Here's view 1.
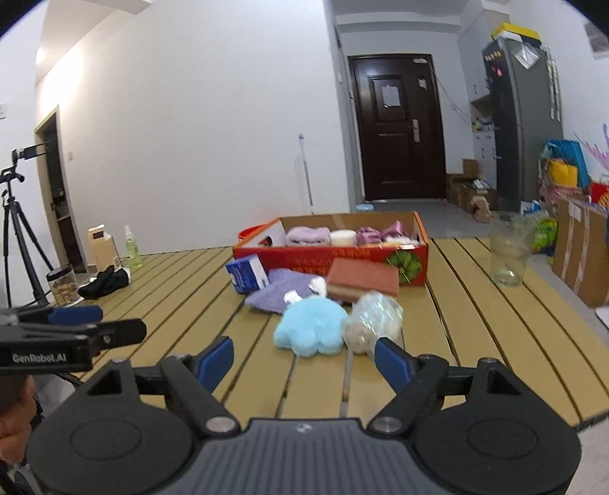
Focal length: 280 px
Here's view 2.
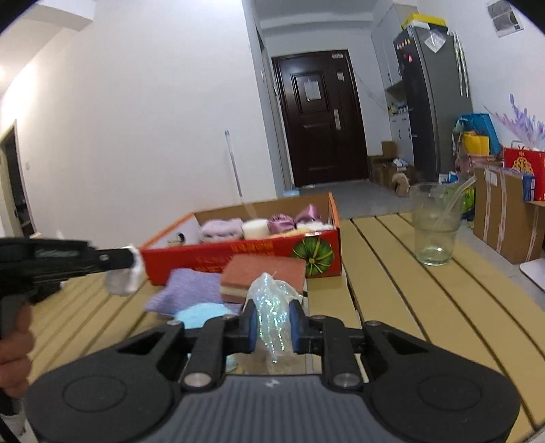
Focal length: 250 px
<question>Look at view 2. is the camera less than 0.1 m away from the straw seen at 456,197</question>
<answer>no</answer>
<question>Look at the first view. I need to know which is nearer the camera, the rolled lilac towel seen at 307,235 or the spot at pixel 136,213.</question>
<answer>the rolled lilac towel seen at 307,235</answer>
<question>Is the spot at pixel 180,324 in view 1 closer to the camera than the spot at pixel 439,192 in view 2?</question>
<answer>no</answer>
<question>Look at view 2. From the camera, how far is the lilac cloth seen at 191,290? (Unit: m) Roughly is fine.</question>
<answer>about 0.3 m</answer>
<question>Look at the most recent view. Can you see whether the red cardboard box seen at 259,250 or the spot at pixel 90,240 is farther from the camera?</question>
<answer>the spot at pixel 90,240</answer>
